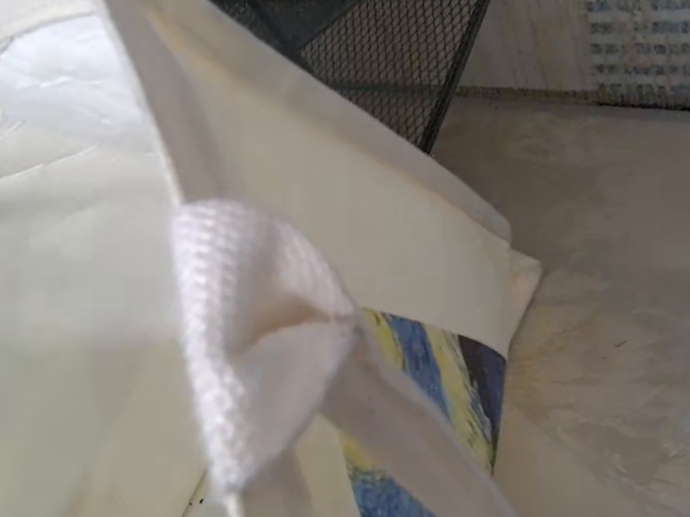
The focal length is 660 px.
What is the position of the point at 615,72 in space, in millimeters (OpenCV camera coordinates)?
(148, -96, 397)

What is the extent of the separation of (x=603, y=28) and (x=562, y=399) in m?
0.185

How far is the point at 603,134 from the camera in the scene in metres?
0.391

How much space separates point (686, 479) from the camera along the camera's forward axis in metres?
0.294

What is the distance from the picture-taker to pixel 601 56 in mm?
392

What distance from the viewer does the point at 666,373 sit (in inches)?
12.49

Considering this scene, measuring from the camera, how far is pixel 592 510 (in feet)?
0.992

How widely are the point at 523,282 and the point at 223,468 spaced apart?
11.57 inches

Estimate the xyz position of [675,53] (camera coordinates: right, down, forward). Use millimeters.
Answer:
(166, -97, 369)

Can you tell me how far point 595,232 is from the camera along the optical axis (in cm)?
36.5

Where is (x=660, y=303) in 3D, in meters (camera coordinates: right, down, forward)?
(0.147, 0.021, 0.333)

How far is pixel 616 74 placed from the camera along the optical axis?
1.300 ft

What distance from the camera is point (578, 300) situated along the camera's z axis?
35.1 cm

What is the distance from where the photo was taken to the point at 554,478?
314mm
